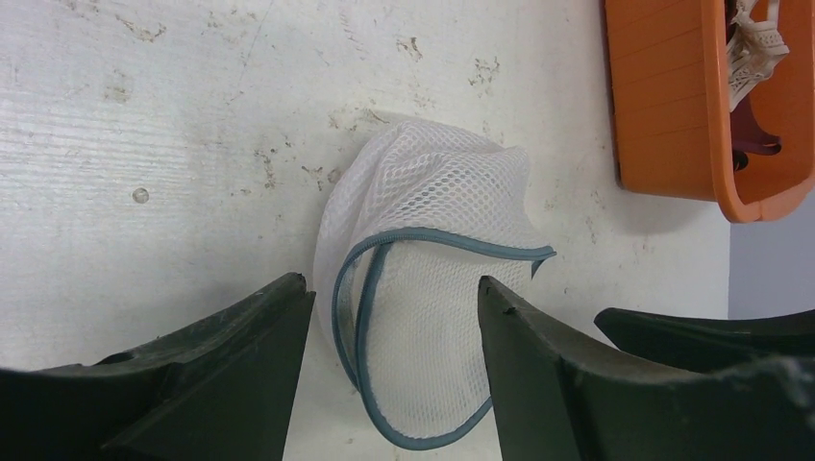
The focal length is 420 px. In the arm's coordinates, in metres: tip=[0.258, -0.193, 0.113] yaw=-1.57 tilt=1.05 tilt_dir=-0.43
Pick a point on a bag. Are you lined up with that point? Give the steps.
Bag: at (426, 226)
Spot straight below the gripper: (288, 268)
Error right in the picture: about 0.050 m
Error up in the picture: about 0.024 m
Picture right, in the arm's axes = (cos(yaw), sin(yaw)) = (cos(-1.57), sin(-1.57)) = (0.001, -1.000)
Picture up, in the arm's axes = (-sin(yaw), cos(yaw)) = (1.000, 0.001)
Move = error right * picture right + error up * picture up = 0.050 * (0.001, -1.000) + 0.024 * (1.000, 0.001) = (0.024, -0.050) m
Target = tip + move = (0.258, -0.193) + (0.024, -0.050) = (0.282, -0.243) m
Distance to move = sqrt(0.024^2 + (-0.050)^2) = 0.055 m
Lined up (within 0.02 m)? 0.055 >= 0.02, so no
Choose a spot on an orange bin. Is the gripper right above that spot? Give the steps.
Orange bin: at (666, 33)
Spot straight below the gripper: (288, 268)
Error right in the picture: about 0.294 m
Error up in the picture: about 0.195 m
Picture right, in the arm's axes = (cos(yaw), sin(yaw)) = (cos(-1.57), sin(-1.57)) = (0.001, -1.000)
Picture up, in the arm's axes = (-sin(yaw), cos(yaw)) = (1.000, 0.001)
Move = error right * picture right + error up * picture up = 0.294 * (0.001, -1.000) + 0.195 * (1.000, 0.001) = (0.195, -0.294) m
Target = tip + move = (0.258, -0.193) + (0.195, -0.294) = (0.453, -0.487) m
Distance to move = sqrt(0.195^2 + (-0.294)^2) = 0.353 m
Lined up (within 0.02 m)? 0.353 >= 0.02, so no
